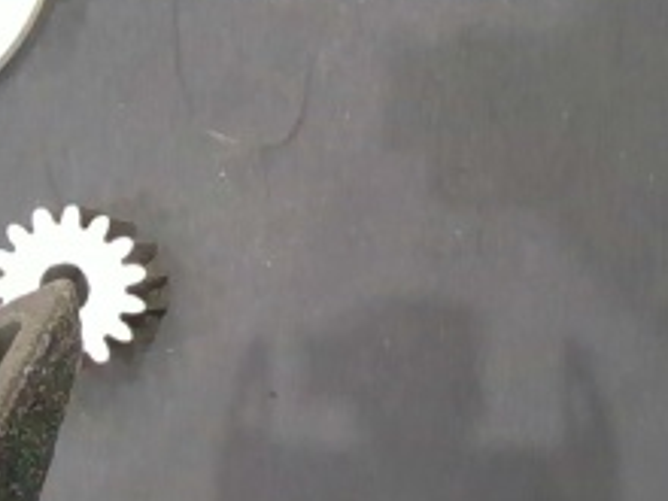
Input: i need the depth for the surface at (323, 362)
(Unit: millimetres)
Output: 328 mm
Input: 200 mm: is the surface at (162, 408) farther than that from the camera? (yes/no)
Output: Yes
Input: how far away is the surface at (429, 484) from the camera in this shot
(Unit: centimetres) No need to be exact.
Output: 32 cm
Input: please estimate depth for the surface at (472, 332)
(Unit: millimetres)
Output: 325 mm
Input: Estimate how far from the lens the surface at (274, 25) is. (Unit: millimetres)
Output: 334 mm
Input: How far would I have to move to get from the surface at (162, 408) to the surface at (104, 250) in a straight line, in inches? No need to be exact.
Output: 2 in
